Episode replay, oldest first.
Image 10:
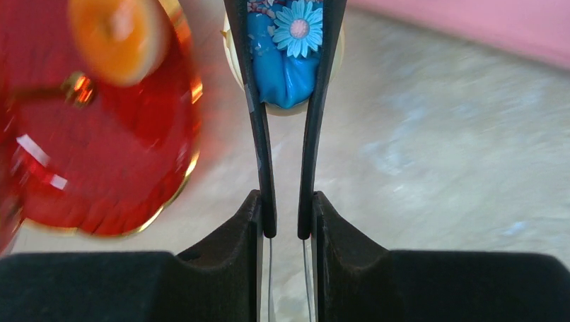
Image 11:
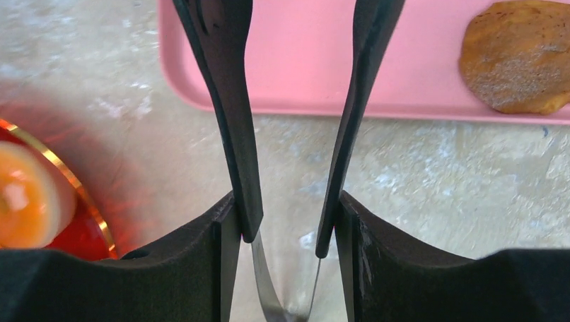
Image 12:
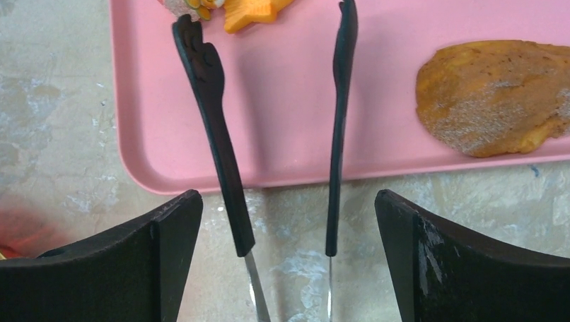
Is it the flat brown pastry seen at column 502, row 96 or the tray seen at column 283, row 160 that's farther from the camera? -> The tray
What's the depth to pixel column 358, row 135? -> 18.0 cm
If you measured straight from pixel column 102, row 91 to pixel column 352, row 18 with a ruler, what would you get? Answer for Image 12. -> 17.1 cm
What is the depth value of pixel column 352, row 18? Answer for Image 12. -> 14.7 cm
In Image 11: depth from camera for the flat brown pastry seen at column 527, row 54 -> 15.8 cm
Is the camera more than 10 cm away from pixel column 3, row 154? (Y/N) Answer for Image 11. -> Y
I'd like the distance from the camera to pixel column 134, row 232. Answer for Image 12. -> 9.1 cm
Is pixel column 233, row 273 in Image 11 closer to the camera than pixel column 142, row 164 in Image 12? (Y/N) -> Y
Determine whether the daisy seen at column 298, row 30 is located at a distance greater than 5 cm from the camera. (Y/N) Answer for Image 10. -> Y
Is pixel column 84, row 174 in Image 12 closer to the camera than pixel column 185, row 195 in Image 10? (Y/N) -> Y
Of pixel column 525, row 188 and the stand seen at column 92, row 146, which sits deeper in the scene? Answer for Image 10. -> The stand seen at column 92, row 146
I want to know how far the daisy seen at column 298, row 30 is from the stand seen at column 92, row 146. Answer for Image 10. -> 23.7 cm
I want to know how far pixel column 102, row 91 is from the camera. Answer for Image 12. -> 21.1 cm
